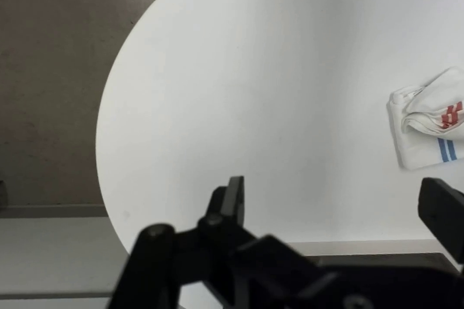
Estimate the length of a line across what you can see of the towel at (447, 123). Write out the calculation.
True size ≈ 16.7 cm
Endpoints: (432, 81), (461, 158)
Size in pixels = √((461 − 432)² + (158 − 81)²) = 82 px
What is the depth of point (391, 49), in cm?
60.2
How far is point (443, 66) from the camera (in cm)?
61.4
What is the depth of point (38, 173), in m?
1.603
